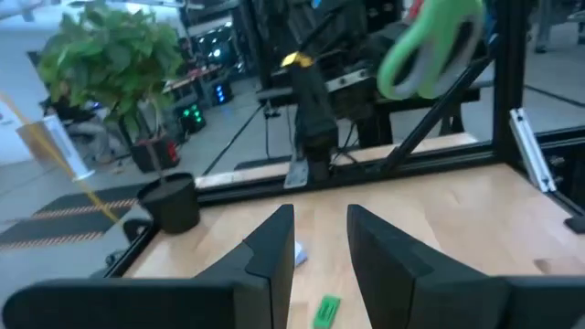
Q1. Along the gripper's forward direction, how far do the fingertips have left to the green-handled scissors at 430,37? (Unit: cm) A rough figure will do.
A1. 10 cm

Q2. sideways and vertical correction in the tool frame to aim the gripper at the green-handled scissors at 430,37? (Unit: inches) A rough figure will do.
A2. right: 3 in, up: 3 in

